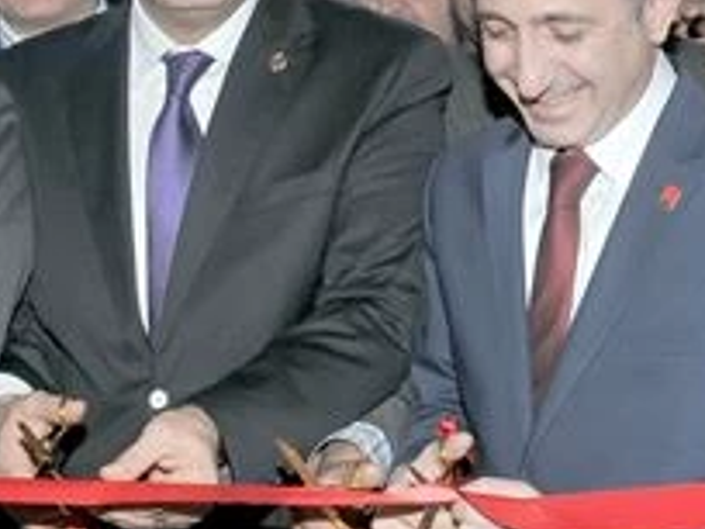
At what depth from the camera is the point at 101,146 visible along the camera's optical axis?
10.2ft

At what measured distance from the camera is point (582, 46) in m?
2.65

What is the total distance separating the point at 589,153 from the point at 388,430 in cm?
54

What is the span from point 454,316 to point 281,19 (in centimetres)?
65

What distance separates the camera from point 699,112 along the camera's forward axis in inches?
107

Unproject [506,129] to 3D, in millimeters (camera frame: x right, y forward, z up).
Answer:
(228, 2932, 200)

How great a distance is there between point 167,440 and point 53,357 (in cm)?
48

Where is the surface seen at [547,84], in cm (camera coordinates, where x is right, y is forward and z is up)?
(26, 266, 24)

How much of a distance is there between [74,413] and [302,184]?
1.88 ft

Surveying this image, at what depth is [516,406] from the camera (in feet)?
8.87

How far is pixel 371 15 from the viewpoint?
323 centimetres

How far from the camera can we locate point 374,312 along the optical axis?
3021mm

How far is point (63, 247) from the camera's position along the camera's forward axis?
3083 mm

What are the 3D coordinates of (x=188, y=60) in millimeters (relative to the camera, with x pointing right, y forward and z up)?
(-260, 3138, 323)

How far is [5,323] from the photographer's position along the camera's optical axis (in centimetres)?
298

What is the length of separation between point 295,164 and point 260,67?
0.17 m

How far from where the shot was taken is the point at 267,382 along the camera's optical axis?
2.90m

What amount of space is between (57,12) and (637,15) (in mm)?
2462
